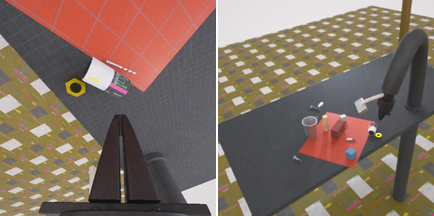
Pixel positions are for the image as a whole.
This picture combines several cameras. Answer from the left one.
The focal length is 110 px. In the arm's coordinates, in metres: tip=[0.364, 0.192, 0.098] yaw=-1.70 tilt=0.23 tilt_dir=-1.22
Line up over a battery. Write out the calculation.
Battery: at (106, 78)
Where the gripper would land: (112, 95)
Offset right in the picture: about -0.014 m
Offset up in the picture: about 0.044 m
Picture right, in the arm's axes = (cos(yaw), sin(yaw)) = (cos(-1.70), sin(-1.70)) = (-0.129, -0.992)
Picture up, in the arm's axes = (-sin(yaw), cos(yaw)) = (0.992, -0.129)
Move = offset right * picture right + offset up * picture up = -0.014 * (-0.129, -0.992) + 0.044 * (0.992, -0.129) = (0.045, 0.008) m
New position = tip + move = (0.364, 0.192) + (0.045, 0.008) = (0.409, 0.200) m
Length of the move = sqrt(0.045^2 + 0.008^2) = 0.046 m
Lined up before the move (within 0.02 m)? 0.046 >= 0.02, so no
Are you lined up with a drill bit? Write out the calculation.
Drill bit: at (119, 66)
Where the gripper would land: (112, 95)
Offset right in the picture: about 0.011 m
Offset up in the picture: about 0.050 m
Picture right, in the arm's axes = (cos(yaw), sin(yaw)) = (cos(-1.70), sin(-1.70)) = (-0.129, -0.992)
Picture up, in the arm's axes = (-sin(yaw), cos(yaw)) = (0.992, -0.129)
Move = offset right * picture right + offset up * picture up = 0.011 * (-0.129, -0.992) + 0.050 * (0.992, -0.129) = (0.048, -0.017) m
New position = tip + move = (0.364, 0.192) + (0.048, -0.017) = (0.412, 0.175) m
Length of the move = sqrt(0.048^2 + (-0.017)^2) = 0.051 m
Lined up (within 0.02 m)? 0.051 >= 0.02, so no
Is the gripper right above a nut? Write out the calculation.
Nut: at (73, 90)
Where the gripper would land: (112, 95)
Offset right in the picture: about -0.061 m
Offset up in the picture: about 0.019 m
Picture right, in the arm's axes = (cos(yaw), sin(yaw)) = (cos(-1.70), sin(-1.70)) = (-0.129, -0.992)
Picture up, in the arm's axes = (-sin(yaw), cos(yaw)) = (0.992, -0.129)
Move = offset right * picture right + offset up * picture up = -0.061 * (-0.129, -0.992) + 0.019 * (0.992, -0.129) = (0.027, 0.058) m
New position = tip + move = (0.364, 0.192) + (0.027, 0.058) = (0.391, 0.250) m
Length of the move = sqrt(0.027^2 + 0.058^2) = 0.064 m
Lined up (within 0.02 m)? 0.064 >= 0.02, so no
